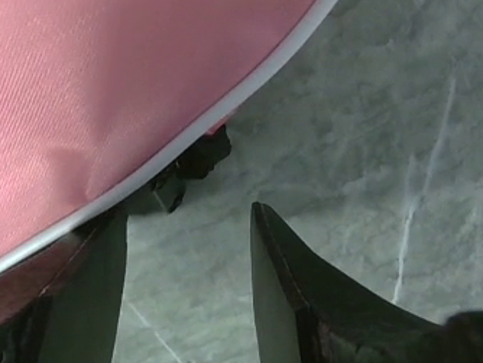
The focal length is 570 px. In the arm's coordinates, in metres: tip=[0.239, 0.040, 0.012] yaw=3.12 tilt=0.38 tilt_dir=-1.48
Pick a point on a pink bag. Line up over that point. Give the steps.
Pink bag: at (3, 3)
Where the gripper would land: (187, 206)
Error right in the image ≈ -0.039 m
Error up in the image ≈ 0.056 m
Image right, in the arm's axes = (cos(yaw), sin(yaw)) = (cos(3.12), sin(3.12)) = (-1.000, 0.022)
Image up, in the arm's axes = (-sin(yaw), cos(yaw)) = (-0.022, -1.000)
Move = error right · image right + error up · image up = -0.039 · (-1.000, 0.022) + 0.056 · (-0.022, -1.000) = (0.038, -0.057) m
New position = tip + move = (0.239, 0.040) + (0.038, -0.057) = (0.277, -0.017) m
Distance to move = √(0.038² + (-0.057)²) = 0.069 m
Lined up to begin with (within 0.02 m)? 0.069 ≥ 0.02, so no
